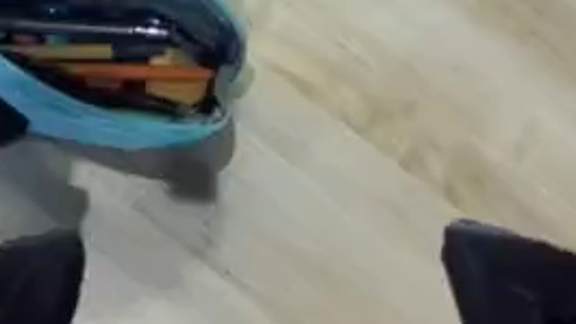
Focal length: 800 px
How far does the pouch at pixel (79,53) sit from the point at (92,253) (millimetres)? 129 mm
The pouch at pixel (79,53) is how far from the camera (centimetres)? 50.8 cm
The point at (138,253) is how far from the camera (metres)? 0.514 m
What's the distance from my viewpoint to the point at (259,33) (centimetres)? 56.9 cm
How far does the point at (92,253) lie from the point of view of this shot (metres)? 0.511 m
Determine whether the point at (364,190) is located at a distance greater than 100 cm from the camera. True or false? false
